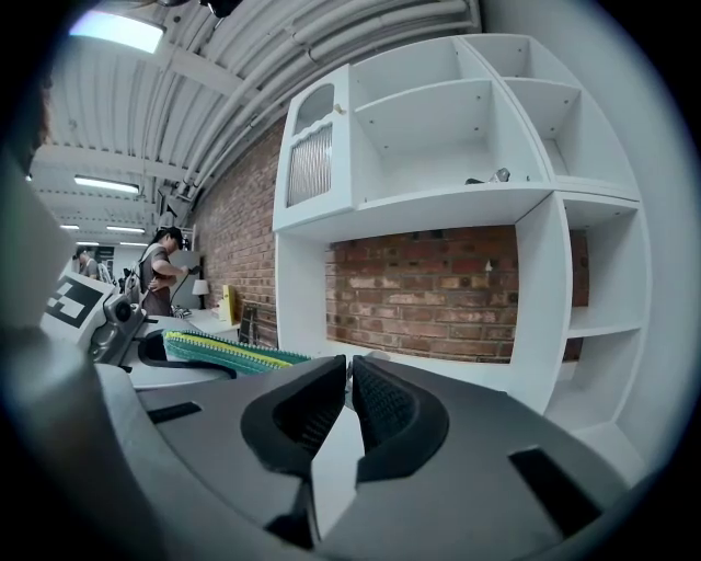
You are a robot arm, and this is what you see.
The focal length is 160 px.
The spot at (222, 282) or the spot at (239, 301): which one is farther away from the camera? the spot at (222, 282)
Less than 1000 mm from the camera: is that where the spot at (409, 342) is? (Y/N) Y
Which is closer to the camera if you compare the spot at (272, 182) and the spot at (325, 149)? the spot at (325, 149)
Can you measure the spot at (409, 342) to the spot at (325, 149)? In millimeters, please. 713 mm
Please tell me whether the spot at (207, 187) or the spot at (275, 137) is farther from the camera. the spot at (207, 187)
